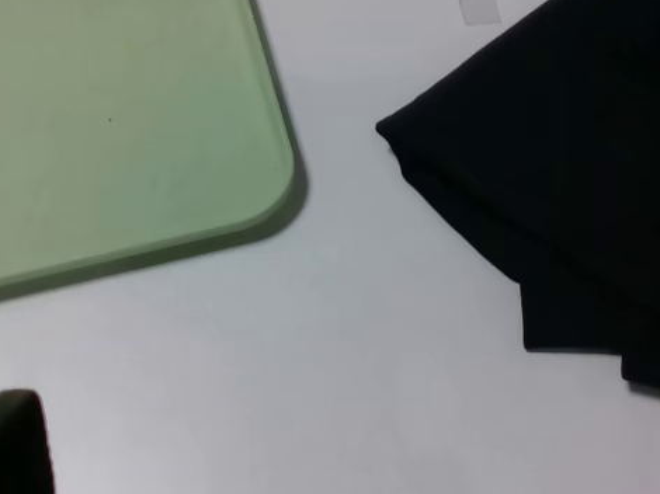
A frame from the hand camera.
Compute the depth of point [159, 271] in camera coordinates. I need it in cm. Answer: 38.1 cm
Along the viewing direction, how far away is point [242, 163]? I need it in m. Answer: 0.404 m
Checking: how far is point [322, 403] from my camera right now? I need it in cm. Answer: 35.0 cm
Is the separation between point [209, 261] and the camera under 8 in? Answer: No
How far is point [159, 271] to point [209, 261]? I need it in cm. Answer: 2.3 cm
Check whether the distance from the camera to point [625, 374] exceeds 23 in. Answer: No
